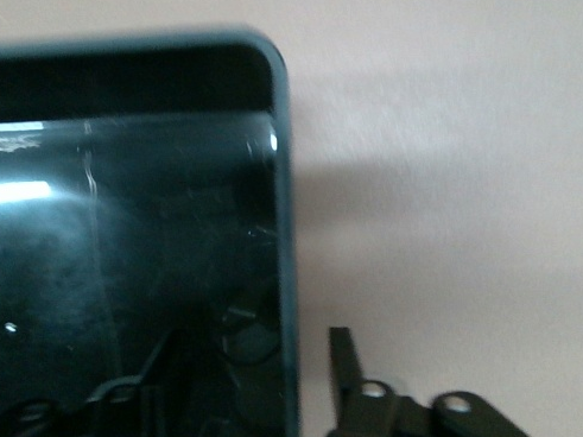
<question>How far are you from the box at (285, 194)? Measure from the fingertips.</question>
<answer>That's about 2.6 in.</answer>
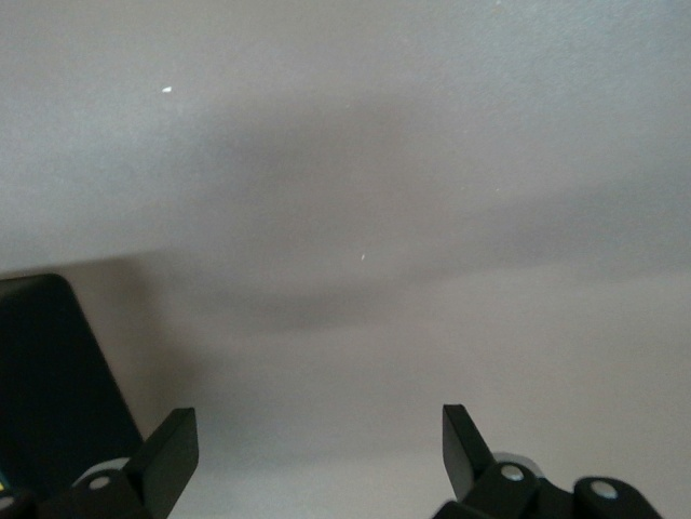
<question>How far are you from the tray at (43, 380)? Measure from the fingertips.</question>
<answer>That's about 8.3 in.</answer>
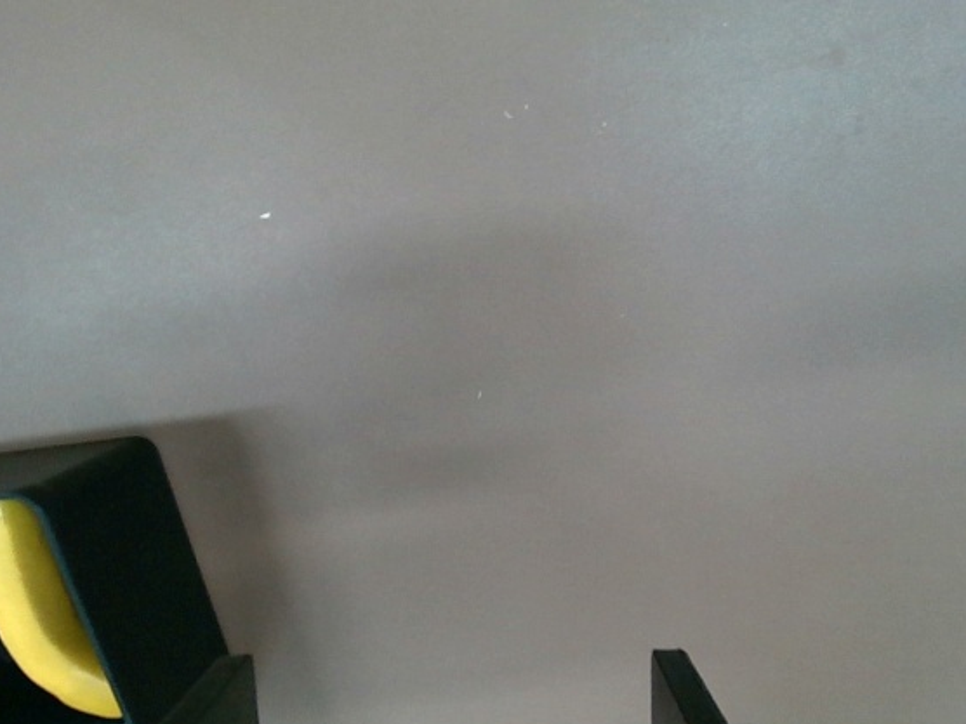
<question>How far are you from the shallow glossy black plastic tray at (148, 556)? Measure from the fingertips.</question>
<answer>That's about 11.9 in.</answer>
